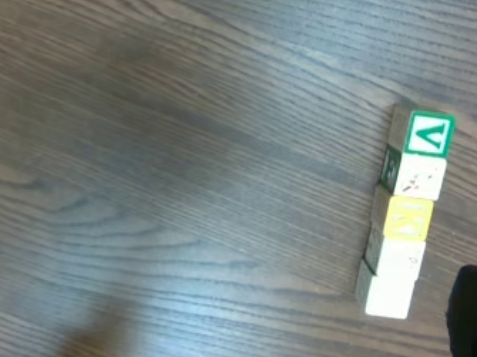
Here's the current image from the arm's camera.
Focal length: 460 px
- forward reach from fingertips to the yellow block near (x=402, y=214): 18.7 centimeters
- the yellow block near (x=402, y=214) left/right from fingers: right by 13.9 centimeters
